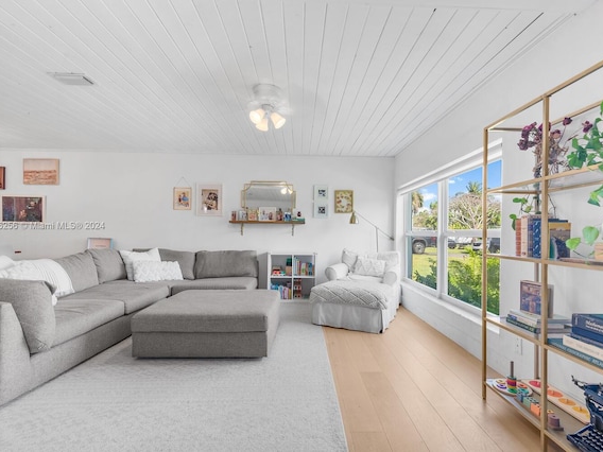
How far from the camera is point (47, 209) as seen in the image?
17.4ft

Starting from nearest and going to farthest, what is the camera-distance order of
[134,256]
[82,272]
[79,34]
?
1. [79,34]
2. [82,272]
3. [134,256]

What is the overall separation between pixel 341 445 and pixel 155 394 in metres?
1.27

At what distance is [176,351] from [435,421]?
198 centimetres

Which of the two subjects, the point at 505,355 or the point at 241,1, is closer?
the point at 241,1

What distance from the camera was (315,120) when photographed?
3680mm

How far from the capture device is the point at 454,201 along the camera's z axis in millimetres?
3788

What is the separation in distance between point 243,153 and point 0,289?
3.70m

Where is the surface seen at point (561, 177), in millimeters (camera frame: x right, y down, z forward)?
(1306, -243, 1605)

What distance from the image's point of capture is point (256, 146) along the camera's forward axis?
4.93 metres

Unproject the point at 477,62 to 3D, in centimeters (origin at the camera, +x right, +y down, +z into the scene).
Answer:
(130, -121, 237)

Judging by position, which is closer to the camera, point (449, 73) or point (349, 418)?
point (349, 418)

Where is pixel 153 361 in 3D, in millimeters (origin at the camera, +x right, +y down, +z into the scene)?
(-1215, 1113, 2718)

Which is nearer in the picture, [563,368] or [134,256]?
[563,368]

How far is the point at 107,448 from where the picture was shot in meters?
1.64

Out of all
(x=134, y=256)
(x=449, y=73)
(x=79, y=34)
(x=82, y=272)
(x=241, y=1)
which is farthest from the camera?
(x=134, y=256)

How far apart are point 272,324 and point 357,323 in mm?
1111

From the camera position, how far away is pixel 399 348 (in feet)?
10.0

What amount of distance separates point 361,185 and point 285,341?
308 centimetres

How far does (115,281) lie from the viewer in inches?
172

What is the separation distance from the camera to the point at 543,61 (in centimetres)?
209

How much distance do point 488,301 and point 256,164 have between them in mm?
3850

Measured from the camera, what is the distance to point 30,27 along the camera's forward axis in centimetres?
211
